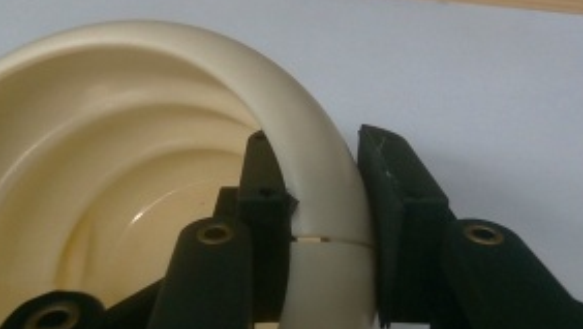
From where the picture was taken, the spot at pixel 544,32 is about 255 mm away.
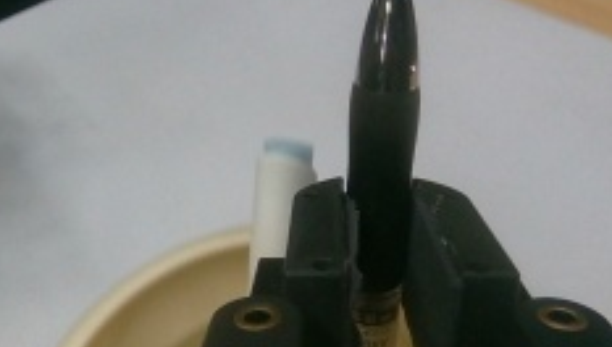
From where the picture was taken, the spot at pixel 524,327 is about 67 mm away.
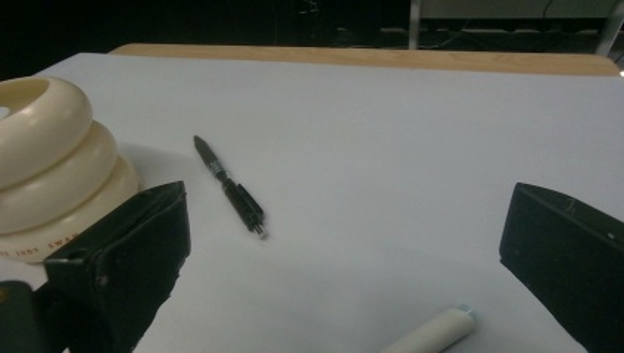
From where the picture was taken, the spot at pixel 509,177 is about 222 mm away.
